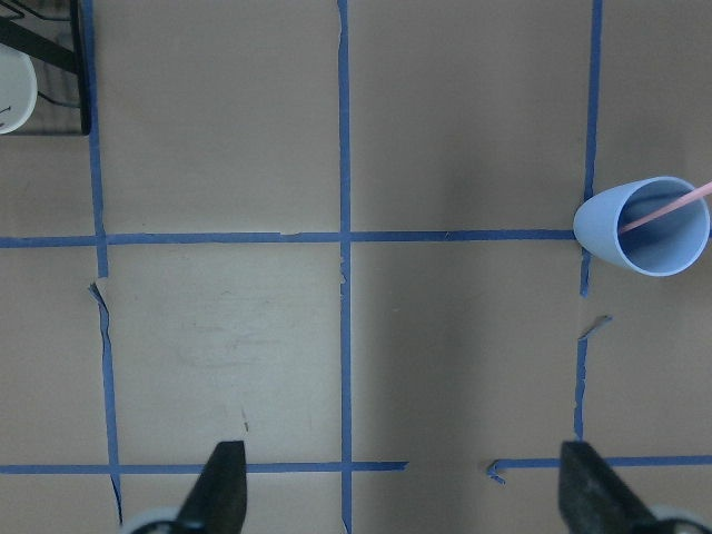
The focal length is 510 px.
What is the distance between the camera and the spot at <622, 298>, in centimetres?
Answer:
51.8 centimetres
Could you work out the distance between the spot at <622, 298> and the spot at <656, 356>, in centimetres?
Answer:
7.2 centimetres
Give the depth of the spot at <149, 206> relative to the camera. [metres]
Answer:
0.502 metres
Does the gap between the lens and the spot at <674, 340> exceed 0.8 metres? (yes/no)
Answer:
no
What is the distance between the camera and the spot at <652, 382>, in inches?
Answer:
20.8 inches
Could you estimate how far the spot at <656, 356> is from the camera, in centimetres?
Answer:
52.5 centimetres
